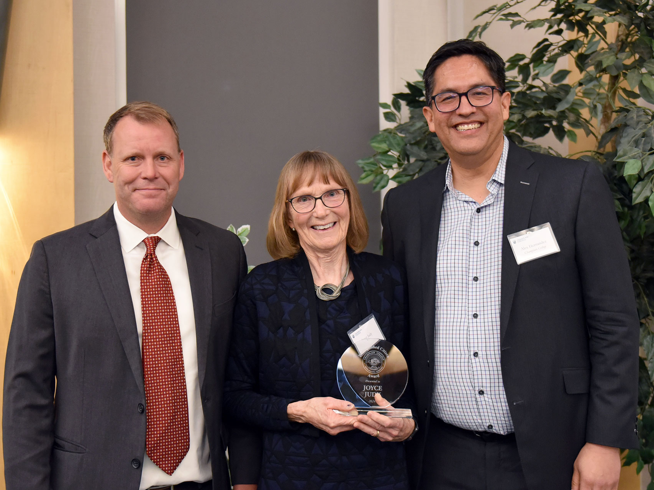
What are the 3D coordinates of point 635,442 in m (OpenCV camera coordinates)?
(0.82, 0.53, 1.62)

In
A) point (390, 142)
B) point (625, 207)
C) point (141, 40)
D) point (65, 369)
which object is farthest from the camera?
point (141, 40)

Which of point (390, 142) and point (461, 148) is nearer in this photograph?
point (461, 148)

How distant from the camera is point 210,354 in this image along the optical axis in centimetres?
170

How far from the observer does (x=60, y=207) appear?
249 cm

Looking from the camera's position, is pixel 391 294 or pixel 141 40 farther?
pixel 141 40

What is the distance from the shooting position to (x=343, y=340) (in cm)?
166

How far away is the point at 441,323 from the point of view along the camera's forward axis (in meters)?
1.77

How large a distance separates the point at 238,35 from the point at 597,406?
264 centimetres

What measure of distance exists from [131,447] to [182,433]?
133 mm

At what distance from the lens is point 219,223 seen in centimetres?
335

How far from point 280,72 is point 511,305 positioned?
2239 millimetres

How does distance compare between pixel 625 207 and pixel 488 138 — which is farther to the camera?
pixel 625 207

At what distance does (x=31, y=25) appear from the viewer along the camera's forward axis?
246 centimetres

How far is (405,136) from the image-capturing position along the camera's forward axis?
2.67 metres

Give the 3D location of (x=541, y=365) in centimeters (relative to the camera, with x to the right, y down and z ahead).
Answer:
(58, 33, 166)

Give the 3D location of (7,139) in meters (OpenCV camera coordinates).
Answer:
(-1.23, -0.41, 2.43)

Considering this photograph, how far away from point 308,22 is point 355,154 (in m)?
0.78

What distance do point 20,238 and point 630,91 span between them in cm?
234

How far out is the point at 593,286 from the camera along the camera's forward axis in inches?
65.6

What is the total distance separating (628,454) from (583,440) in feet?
2.33

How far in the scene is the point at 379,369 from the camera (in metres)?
1.60

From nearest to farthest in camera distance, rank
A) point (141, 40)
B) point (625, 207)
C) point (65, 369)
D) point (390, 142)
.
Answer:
point (65, 369)
point (625, 207)
point (390, 142)
point (141, 40)
